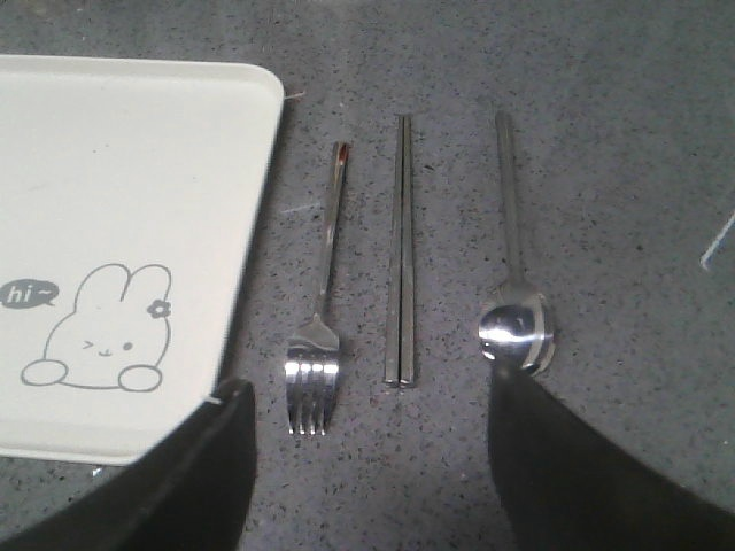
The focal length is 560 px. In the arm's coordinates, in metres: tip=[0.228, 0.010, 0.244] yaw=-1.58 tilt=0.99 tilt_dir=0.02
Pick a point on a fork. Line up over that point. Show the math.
Fork: pixel (312, 355)
Going straight down, the gripper lands at: (394, 546)
Gap right in the image ≈ -0.036 m
Gap up in the image ≈ 0.080 m
Image right, in the arm's axes = (cos(yaw), sin(yaw)) = (cos(-1.58), sin(-1.58)) = (-0.009, -1.000)
Image up, in the arm's axes = (-sin(yaw), cos(yaw)) = (1.000, -0.009)
Move = gap right * image right + gap up * image up = -0.036 * (-0.009, -1.000) + 0.080 * (1.000, -0.009) = (0.080, 0.035) m
Target = tip + move = (0.228, 0.010) + (0.080, 0.035) = (0.308, 0.045) m
Distance to move = sqrt(0.080^2 + 0.035^2) = 0.087 m
Already lined up (within 0.02 m)? 0.087 >= 0.02, so no
